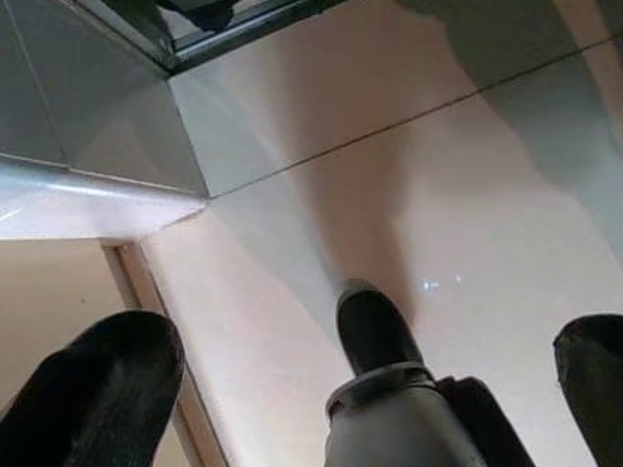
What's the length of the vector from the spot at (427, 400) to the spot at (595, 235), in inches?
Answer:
16.3 inches.
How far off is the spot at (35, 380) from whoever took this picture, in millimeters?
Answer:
76 millimeters.
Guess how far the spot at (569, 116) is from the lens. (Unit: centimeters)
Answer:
59.4 centimeters.
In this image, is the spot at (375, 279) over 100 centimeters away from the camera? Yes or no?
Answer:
No.
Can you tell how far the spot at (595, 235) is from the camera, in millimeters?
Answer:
597 millimeters.
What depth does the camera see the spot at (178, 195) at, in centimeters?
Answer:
54.7 centimeters.
